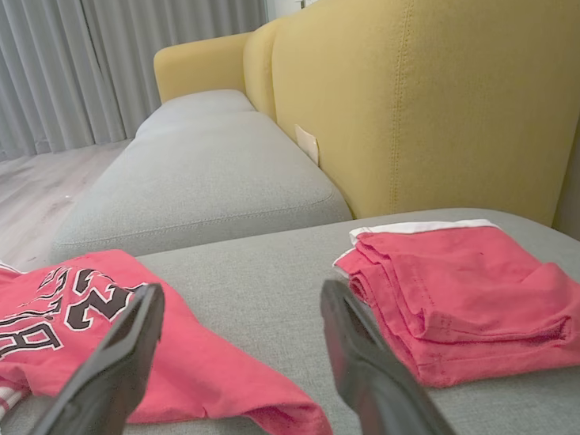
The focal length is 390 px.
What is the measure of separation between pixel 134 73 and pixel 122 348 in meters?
3.908

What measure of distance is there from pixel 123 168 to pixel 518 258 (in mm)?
877

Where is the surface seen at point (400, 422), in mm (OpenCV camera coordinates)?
(20, 37, 69)

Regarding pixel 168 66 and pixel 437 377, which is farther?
pixel 168 66

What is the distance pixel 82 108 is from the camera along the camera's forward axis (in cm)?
348.5

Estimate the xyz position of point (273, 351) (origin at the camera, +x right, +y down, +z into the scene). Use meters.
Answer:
(-0.012, 0.099, 0.279)

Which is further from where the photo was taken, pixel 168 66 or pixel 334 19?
pixel 168 66

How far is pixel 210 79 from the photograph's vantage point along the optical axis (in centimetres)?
280.1

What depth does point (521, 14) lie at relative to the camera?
568 millimetres

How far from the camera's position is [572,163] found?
2.225ft

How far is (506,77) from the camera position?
59.0 centimetres

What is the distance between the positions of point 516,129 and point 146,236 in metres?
0.590

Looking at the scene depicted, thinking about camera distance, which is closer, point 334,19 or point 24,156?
point 334,19

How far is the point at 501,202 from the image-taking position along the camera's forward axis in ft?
2.180

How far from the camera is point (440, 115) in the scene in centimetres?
59.6

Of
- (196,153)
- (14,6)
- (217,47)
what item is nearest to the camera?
(196,153)

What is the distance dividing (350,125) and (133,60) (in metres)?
3.339

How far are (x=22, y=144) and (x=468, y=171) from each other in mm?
4010

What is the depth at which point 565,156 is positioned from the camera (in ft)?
2.160

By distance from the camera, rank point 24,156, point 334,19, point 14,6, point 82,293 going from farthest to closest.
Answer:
1. point 24,156
2. point 14,6
3. point 334,19
4. point 82,293

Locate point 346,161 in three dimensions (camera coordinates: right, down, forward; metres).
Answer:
(0.103, -0.103, 0.770)

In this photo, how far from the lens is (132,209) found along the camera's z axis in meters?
0.688

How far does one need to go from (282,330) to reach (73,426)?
0.811 ft
